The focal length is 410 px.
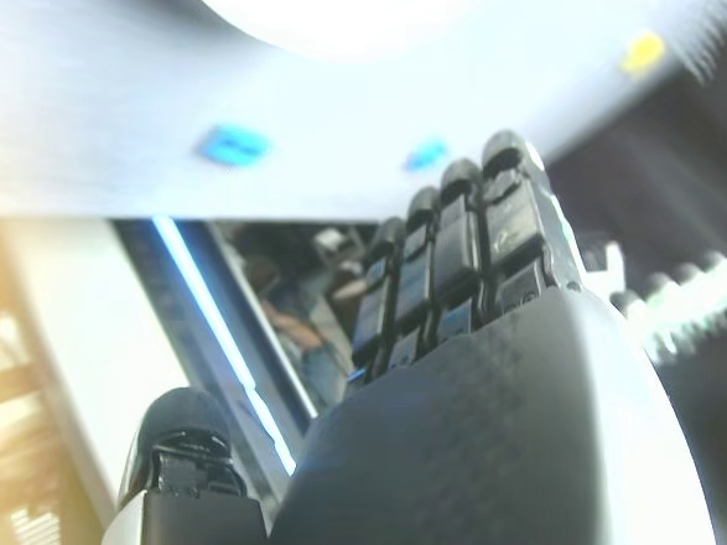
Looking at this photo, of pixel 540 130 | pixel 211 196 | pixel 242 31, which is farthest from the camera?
pixel 540 130

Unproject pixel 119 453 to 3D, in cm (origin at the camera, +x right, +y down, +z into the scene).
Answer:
(-27.0, 20.2, 45.7)

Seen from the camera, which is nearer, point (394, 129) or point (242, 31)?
point (242, 31)

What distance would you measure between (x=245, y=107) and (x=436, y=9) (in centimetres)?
14.7

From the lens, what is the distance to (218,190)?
0.344 metres

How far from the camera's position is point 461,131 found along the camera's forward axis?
0.498 m

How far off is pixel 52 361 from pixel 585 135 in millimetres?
966

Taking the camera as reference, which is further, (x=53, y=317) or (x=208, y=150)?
(x=53, y=317)

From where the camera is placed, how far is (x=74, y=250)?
20.58 inches

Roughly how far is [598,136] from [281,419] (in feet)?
2.649

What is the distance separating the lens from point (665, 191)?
0.765 m

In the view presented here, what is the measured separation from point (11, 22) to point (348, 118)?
0.223 meters

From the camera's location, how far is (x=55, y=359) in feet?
1.574

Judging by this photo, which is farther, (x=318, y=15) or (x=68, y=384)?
(x=68, y=384)

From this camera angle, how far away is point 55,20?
0.181 metres

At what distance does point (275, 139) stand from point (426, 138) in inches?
7.79

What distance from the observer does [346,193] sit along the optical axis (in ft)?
1.573

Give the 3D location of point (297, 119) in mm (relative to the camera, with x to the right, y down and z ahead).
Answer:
(-49, -115, 321)

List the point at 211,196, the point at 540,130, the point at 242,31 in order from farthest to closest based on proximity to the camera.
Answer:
the point at 540,130
the point at 211,196
the point at 242,31

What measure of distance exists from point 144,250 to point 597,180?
825mm

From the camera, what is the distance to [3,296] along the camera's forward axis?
19.75 inches

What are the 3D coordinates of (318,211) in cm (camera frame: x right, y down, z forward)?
(-5.1, -7.0, 47.9)

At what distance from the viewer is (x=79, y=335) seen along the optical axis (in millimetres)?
491
